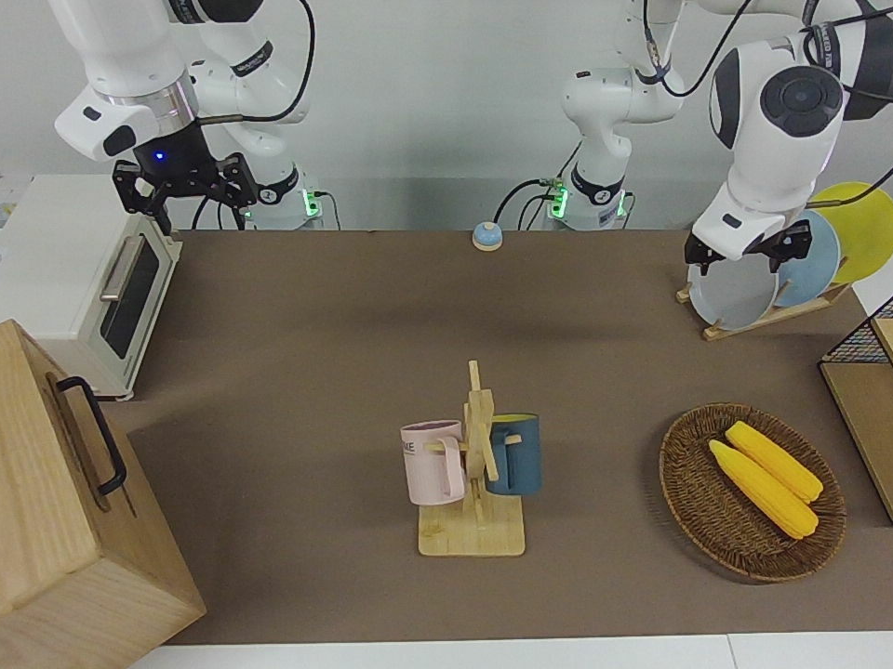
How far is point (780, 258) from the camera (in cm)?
78.3
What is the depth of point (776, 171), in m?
0.576
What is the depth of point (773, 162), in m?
0.566
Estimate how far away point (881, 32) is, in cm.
56.6
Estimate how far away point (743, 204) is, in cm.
64.9
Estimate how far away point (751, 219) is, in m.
0.651
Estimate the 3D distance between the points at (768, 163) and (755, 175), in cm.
2.4
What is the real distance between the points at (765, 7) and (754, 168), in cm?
28.2
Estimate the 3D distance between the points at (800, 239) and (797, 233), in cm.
0.8
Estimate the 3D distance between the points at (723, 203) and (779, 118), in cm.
14.1
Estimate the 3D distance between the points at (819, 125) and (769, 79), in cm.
6.6
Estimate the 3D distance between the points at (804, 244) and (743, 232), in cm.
15.8
